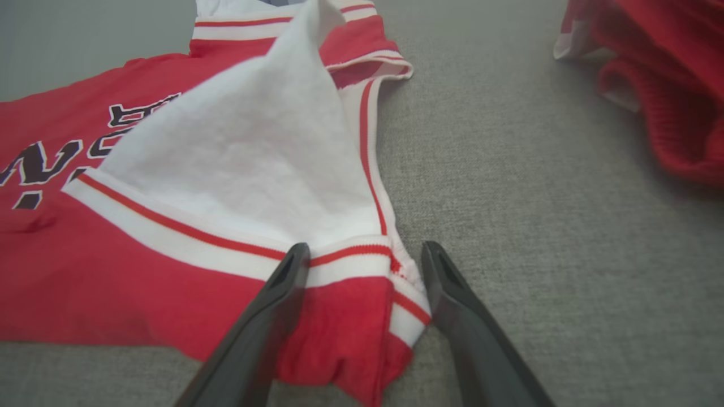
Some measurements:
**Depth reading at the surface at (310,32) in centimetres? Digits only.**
10.1

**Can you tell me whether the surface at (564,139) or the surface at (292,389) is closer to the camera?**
surface at (292,389)

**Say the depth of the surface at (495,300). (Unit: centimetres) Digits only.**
8.5

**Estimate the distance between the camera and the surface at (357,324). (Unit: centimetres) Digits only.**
8.1

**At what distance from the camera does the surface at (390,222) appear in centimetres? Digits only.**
10.2

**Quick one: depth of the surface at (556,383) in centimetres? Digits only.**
7.2

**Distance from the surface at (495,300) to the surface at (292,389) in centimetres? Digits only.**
6.7

